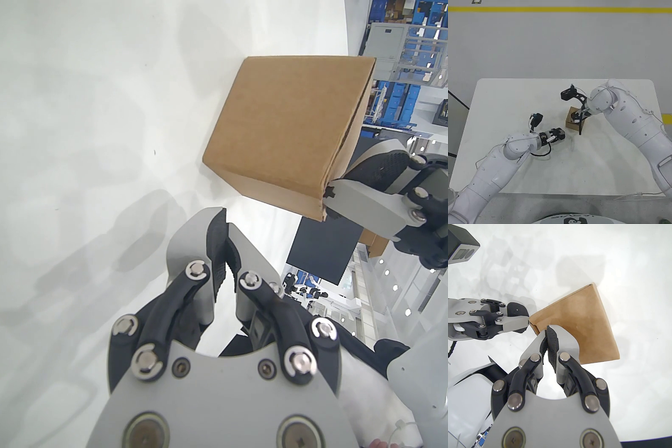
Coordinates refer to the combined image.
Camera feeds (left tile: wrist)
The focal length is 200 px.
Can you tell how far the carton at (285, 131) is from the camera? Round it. 0.12 m
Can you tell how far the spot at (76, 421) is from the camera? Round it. 0.11 m
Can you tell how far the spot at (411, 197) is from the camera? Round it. 0.11 m
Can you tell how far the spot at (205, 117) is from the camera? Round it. 0.13 m
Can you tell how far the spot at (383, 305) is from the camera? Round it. 5.54 m
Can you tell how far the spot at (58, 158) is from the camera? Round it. 0.07 m
